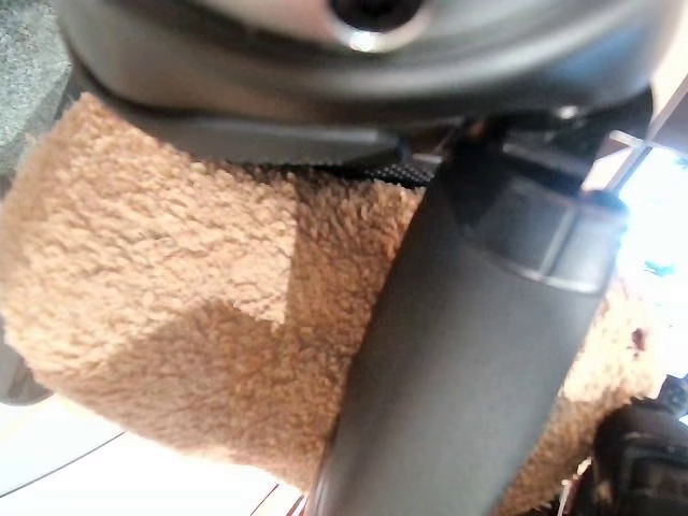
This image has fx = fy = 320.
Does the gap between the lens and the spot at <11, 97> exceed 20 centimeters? yes
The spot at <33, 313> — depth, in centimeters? about 7.3 centimeters
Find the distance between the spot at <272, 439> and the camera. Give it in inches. about 3.3 inches
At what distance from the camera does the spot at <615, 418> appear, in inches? about 3.5 inches
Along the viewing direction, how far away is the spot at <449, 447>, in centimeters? about 6.1 centimeters
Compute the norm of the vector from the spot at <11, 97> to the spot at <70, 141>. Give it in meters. about 0.638 meters
